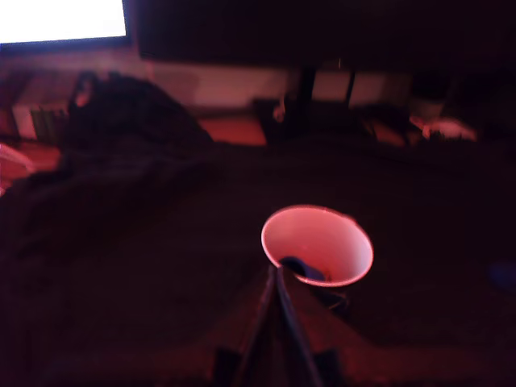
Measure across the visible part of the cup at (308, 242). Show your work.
Real size ≈ 8.1 cm
Edge pixels: (264, 226), (371, 266)
Size in the image = sqrt((371 - 264)^2 + (266 - 226)^2) = 114 px
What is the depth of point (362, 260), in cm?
26.8
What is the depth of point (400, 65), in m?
0.56
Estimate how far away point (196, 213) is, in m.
0.40
